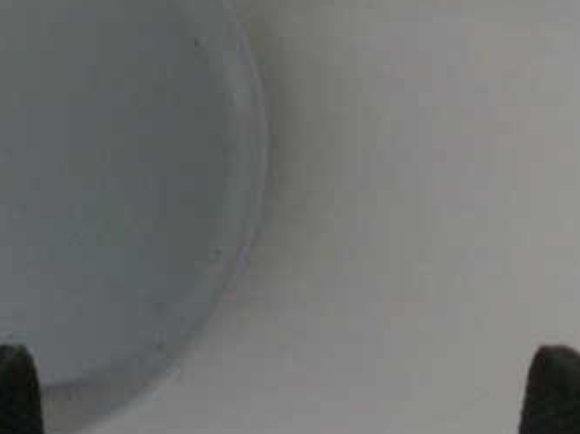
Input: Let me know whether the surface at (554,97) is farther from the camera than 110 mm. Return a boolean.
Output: true
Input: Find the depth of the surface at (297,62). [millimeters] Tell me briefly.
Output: The surface at (297,62) is at a depth of 258 mm.
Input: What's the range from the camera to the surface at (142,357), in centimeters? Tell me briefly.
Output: The depth of the surface at (142,357) is 25.3 cm.
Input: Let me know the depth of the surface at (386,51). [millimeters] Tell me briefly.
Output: From where the picture was taken, the surface at (386,51) is about 256 mm away.
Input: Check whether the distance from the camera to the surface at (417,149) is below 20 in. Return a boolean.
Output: true
